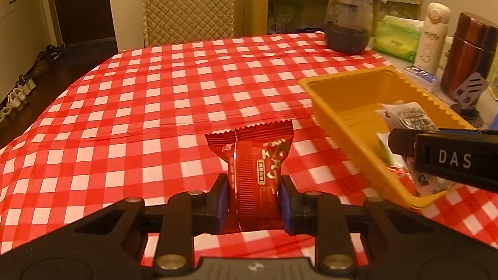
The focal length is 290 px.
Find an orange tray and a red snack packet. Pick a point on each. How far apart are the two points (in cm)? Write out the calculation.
Orange tray: at (346, 99), depth ≈ 47.7 cm
Red snack packet: at (255, 151), depth ≈ 14.4 cm
Gap across the image ≈ 16.4 cm
Depth gap = 47.7 - 14.4 = 33.3 cm
Straight-line distance = sqrt(gap across the image^2 + depth gap^2) = sqrt(16.4^2 + 33.3^2) = 37.1 cm
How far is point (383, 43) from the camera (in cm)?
71.8
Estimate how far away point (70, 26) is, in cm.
260.0
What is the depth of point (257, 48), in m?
0.713
